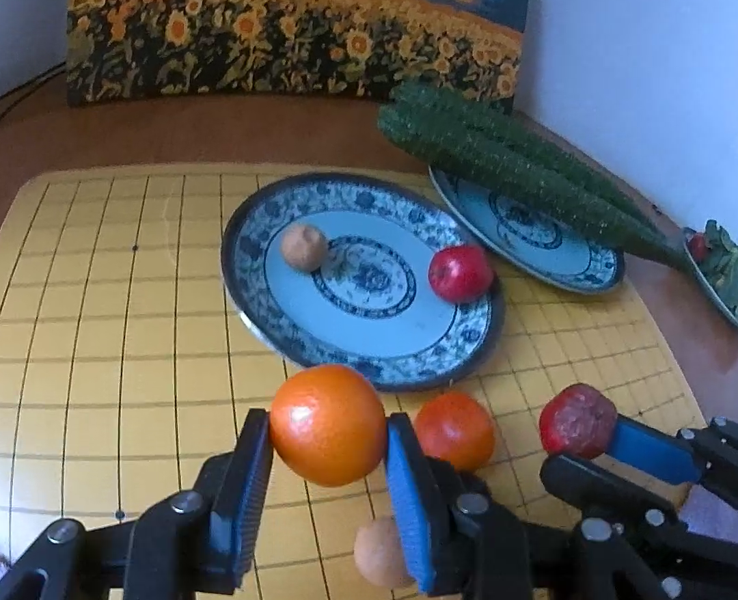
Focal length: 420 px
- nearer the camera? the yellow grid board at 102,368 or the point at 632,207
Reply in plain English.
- That's the yellow grid board at 102,368.
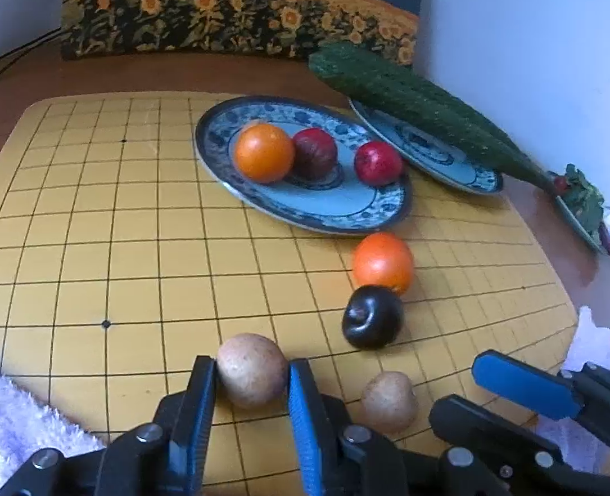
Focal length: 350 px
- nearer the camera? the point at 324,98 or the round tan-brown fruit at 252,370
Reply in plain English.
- That's the round tan-brown fruit at 252,370.
